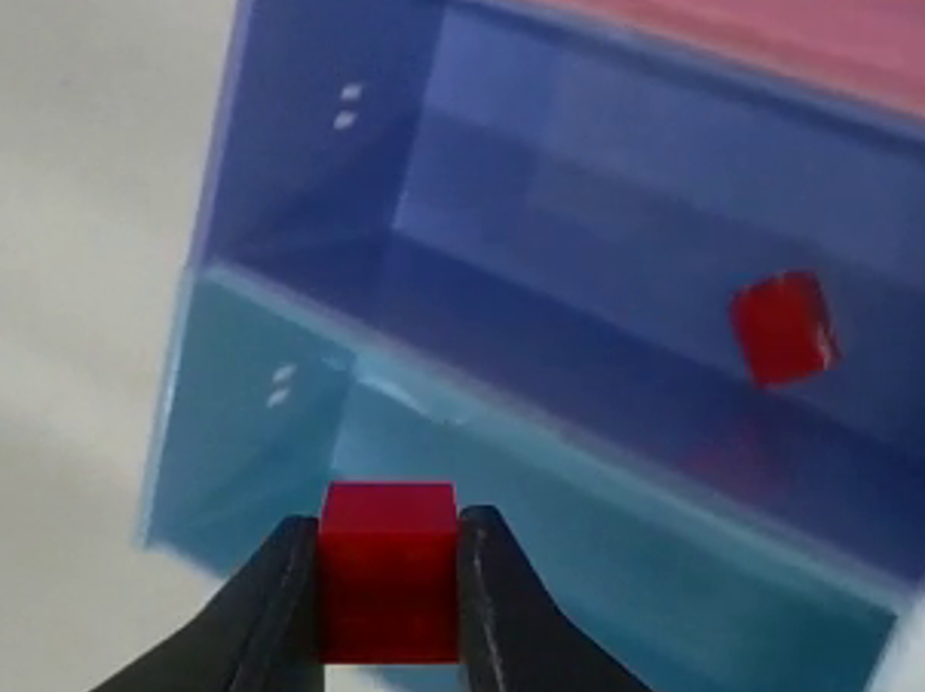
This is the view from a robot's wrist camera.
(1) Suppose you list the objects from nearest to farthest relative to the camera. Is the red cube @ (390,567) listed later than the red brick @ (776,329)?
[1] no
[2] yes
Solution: 1
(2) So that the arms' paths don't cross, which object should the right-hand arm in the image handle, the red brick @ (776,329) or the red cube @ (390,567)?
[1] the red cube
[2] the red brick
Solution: 2
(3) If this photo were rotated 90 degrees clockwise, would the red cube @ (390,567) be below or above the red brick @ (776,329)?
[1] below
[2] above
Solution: 2
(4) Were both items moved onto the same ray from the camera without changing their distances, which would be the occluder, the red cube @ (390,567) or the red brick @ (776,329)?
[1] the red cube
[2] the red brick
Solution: 1
